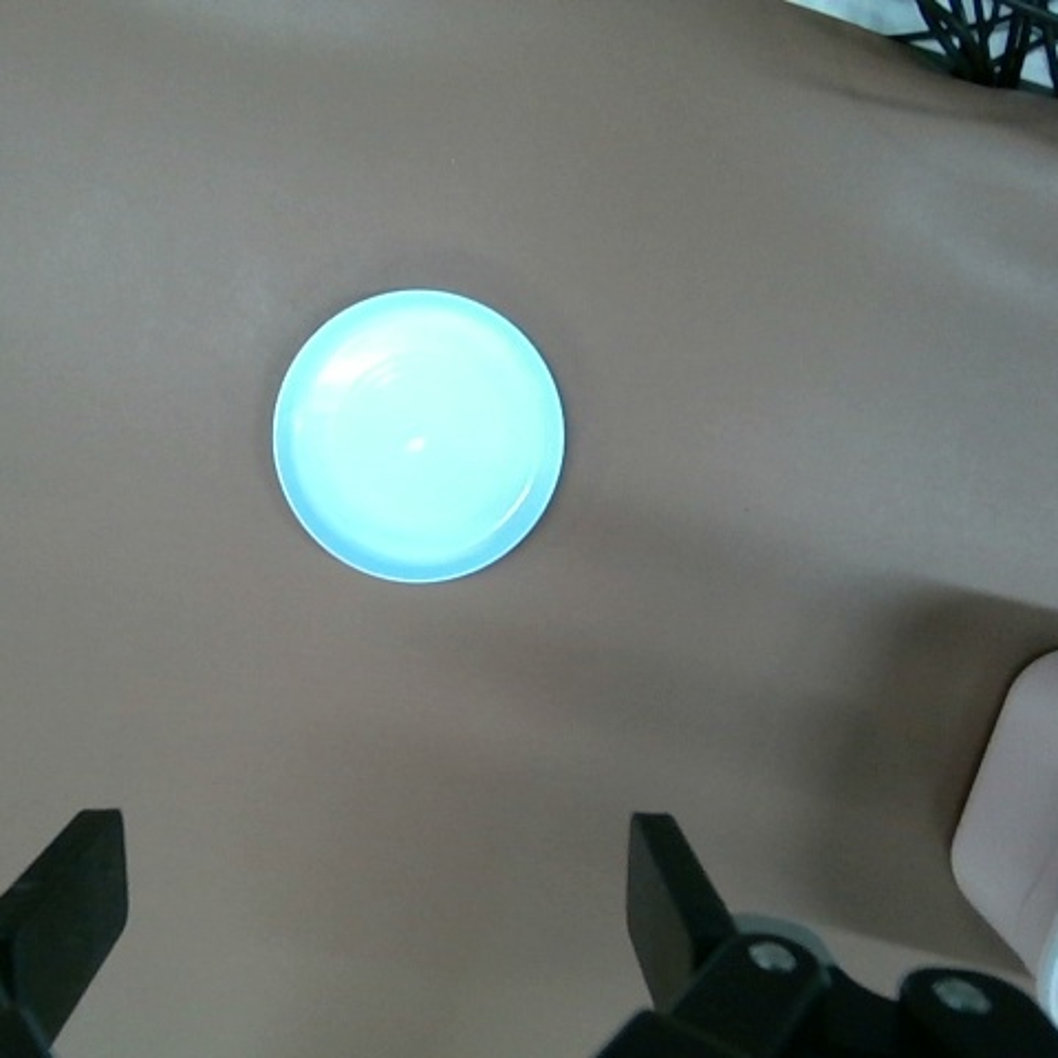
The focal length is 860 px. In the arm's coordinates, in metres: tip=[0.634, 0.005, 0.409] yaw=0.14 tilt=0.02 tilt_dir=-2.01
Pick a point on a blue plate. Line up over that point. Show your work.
Blue plate: at (419, 437)
Spot straight below the gripper: (423, 567)
Error right in the picture ≈ -0.001 m
Error up in the picture ≈ 0.086 m
Picture right, in the arm's axes = (cos(yaw), sin(yaw)) = (cos(0.14), sin(0.14)) = (0.990, 0.140)
Picture up, in the arm's axes = (-sin(yaw), cos(yaw)) = (-0.140, 0.990)
Move = error right × picture right + error up × picture up = -0.001 × (0.990, 0.140) + 0.086 × (-0.140, 0.990) = (-0.013, 0.085) m
New position = tip + move = (0.634, 0.005) + (-0.013, 0.085) = (0.621, 0.090) m
Length of the move = √((-0.013)² + 0.085²) = 0.086 m
Lined up before moving (within 0.02 m)? 0.086 ≥ 0.02, so no
